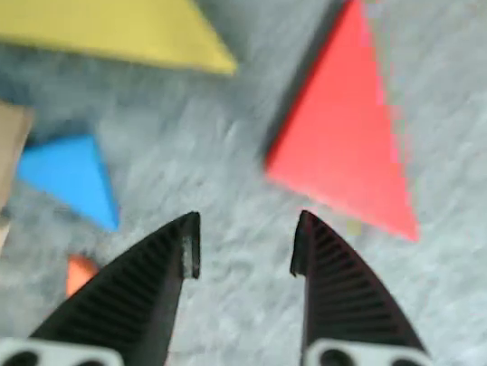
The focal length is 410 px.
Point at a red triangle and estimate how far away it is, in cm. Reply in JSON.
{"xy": [343, 135], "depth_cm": 15.3}
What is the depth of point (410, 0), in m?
0.15
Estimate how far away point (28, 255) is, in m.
0.16
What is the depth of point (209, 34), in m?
0.14
